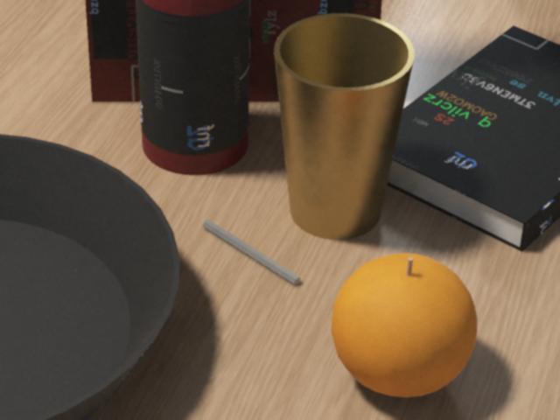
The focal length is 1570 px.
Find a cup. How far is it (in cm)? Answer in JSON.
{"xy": [340, 121], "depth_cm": 83.5}
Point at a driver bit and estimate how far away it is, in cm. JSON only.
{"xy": [251, 252], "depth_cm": 88.2}
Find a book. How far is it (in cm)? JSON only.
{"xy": [488, 141], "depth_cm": 94.0}
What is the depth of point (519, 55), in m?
1.014
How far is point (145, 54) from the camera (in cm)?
90.5
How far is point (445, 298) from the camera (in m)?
0.768
